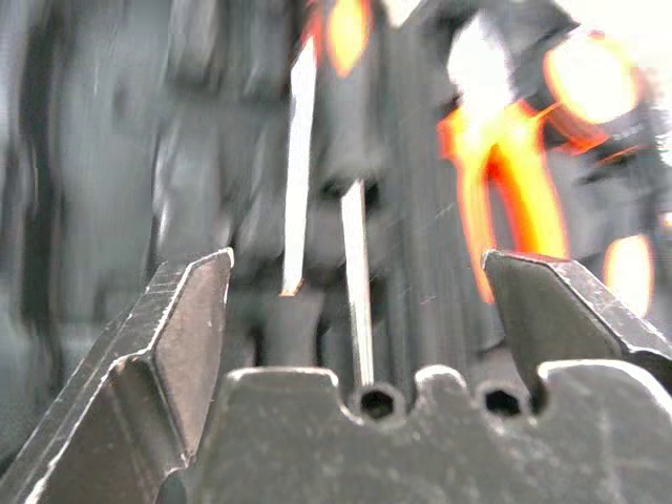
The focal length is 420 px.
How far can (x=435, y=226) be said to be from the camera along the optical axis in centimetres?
16.3

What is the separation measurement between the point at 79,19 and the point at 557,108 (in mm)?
208

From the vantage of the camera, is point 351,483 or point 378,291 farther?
point 378,291

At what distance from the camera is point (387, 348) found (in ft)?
0.49

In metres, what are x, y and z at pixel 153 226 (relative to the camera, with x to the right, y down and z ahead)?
(-0.058, -0.007, 0.134)

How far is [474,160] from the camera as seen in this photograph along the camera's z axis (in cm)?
18.2

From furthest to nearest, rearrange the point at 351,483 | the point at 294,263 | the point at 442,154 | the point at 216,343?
the point at 442,154 → the point at 294,263 → the point at 216,343 → the point at 351,483

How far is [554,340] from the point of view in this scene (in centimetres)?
7.6

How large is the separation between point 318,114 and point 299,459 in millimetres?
139

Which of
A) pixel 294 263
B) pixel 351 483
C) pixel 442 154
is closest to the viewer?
pixel 351 483

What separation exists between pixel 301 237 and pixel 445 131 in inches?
3.20

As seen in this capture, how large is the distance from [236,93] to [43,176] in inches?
2.88

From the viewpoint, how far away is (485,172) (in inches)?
7.34

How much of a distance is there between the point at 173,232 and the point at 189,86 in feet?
0.20

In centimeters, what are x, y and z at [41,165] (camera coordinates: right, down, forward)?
(-9.4, -2.6, 13.2)

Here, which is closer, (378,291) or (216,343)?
(216,343)

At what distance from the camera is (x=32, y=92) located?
0.444 feet

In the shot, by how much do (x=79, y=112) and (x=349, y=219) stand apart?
106 millimetres

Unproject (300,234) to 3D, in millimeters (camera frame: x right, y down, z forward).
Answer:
(-11, -4, 149)

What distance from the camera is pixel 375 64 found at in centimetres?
17.5

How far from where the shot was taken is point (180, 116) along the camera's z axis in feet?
0.50

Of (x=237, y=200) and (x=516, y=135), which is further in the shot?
(x=516, y=135)

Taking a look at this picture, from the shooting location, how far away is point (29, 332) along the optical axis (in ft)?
0.38
